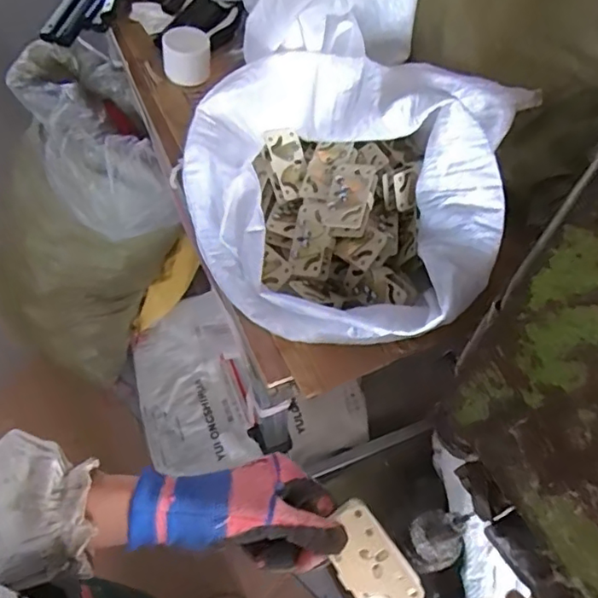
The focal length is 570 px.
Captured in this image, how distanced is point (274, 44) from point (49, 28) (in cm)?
46.8

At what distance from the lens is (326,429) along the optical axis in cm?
142.9

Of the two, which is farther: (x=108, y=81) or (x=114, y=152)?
(x=108, y=81)

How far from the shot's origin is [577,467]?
5.60 inches

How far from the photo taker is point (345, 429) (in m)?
1.41

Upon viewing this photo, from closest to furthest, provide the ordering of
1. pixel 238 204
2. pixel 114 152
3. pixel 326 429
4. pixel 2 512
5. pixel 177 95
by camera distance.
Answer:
pixel 2 512 < pixel 238 204 < pixel 177 95 < pixel 114 152 < pixel 326 429

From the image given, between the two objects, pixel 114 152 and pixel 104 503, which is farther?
pixel 114 152

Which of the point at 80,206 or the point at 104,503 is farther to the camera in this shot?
the point at 80,206

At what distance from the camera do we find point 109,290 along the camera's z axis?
135.4cm

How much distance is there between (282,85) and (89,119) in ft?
2.38

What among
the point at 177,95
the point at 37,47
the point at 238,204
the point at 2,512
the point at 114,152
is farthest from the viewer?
the point at 37,47

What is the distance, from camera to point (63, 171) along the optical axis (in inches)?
45.64

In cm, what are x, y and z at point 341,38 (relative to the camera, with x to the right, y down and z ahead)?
(4.5, -27.7, 62.2)

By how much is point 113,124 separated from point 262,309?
0.85 meters

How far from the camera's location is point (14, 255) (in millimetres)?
1349

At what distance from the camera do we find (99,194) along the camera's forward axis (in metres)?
1.16

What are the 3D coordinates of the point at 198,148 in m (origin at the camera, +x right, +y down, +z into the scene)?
(-0.097, -0.145, 0.555)

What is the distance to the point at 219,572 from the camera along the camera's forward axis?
4.241ft

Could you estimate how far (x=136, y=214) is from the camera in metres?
1.18

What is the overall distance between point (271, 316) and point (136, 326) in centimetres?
108.4

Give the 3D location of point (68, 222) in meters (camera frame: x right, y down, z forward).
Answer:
(-0.493, -0.164, 1.226)

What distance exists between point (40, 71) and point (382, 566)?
4.178 ft

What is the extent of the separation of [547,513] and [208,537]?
0.874ft
